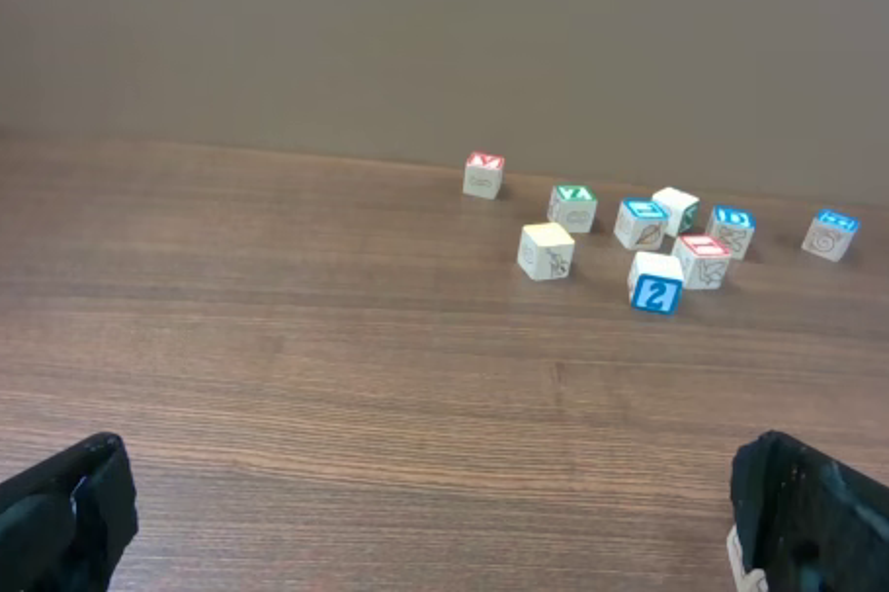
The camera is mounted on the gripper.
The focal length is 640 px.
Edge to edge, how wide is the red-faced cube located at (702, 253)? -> Approximately 35 millimeters.
